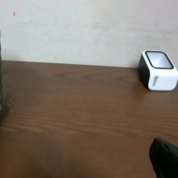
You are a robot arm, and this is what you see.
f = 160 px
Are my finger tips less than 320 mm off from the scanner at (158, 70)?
No
